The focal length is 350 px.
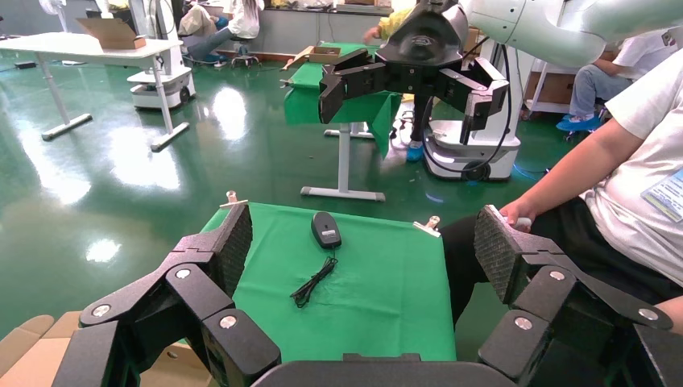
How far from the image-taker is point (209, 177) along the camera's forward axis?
233.0cm

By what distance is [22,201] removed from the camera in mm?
2008

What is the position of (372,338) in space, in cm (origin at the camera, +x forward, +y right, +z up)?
(63.0, 5.4, -25.3)

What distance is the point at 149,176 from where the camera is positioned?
229.0 cm

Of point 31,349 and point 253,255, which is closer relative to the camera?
point 31,349

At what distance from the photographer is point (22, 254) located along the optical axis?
1.67m

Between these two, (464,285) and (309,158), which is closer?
(464,285)

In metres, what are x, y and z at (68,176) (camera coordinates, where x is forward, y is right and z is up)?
(2.250, -1.778, 0.140)

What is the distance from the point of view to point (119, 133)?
9.179 feet

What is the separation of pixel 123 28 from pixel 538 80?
138.92 inches

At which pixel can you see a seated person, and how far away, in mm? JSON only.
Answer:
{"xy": [620, 161], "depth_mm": 673}

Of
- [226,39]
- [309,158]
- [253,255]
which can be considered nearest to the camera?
[253,255]

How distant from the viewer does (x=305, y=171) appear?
246.3cm

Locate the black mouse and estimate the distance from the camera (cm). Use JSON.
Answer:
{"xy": [326, 230], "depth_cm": 84.9}

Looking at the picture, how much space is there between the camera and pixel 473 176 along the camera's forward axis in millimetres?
2402

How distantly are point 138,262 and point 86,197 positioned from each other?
743mm

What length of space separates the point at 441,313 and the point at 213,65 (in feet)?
15.71

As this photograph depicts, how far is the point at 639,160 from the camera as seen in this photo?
24.58 inches

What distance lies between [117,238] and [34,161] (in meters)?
1.21
